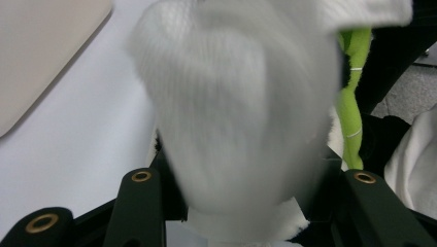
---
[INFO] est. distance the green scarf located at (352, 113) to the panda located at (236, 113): 4.5 inches
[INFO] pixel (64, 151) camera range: 8.9 inches
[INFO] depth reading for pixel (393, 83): 16.4 inches
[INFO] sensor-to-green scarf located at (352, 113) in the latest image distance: 5.8 inches
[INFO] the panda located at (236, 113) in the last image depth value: 2.8 inches
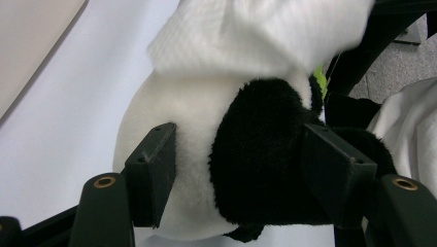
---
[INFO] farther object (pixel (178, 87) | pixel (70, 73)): Pixel (70, 73)
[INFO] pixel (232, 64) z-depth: 4.6 inches
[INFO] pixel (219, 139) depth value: 3.9 inches
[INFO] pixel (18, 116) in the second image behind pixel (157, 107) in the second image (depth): 5.2 inches
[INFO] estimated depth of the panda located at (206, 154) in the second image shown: 4.0 inches
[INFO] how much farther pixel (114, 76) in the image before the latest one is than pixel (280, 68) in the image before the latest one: 7.9 inches
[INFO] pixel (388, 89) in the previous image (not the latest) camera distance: 17.0 inches
